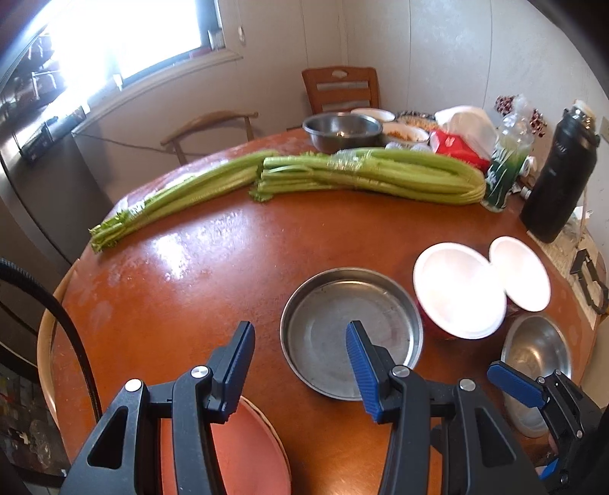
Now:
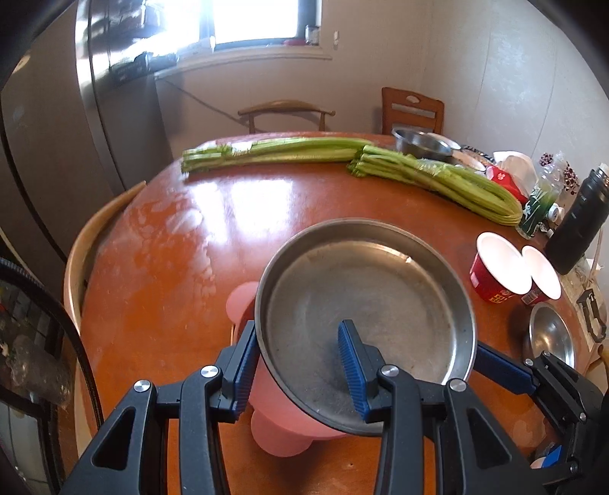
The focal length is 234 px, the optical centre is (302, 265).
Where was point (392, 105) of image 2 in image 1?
[318, 86]
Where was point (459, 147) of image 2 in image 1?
[393, 117]
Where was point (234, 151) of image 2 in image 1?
[131, 215]
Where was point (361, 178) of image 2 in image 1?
[266, 202]
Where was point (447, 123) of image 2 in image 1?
[383, 90]
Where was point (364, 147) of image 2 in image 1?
[265, 161]
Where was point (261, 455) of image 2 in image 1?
out of view
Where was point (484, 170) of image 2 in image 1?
[427, 138]
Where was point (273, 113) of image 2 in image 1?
[196, 132]
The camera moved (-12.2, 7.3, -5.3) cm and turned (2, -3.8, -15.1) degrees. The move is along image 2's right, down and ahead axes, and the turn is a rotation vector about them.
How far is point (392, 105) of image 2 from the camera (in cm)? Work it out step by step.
In image 1: (318, 86)
Lens distortion: too large to triangulate
Depth by eye ≈ 94.2 cm
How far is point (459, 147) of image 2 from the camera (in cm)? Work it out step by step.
In image 1: (393, 117)
Lens distortion: too large to triangulate
Depth by eye ≈ 50.3 cm
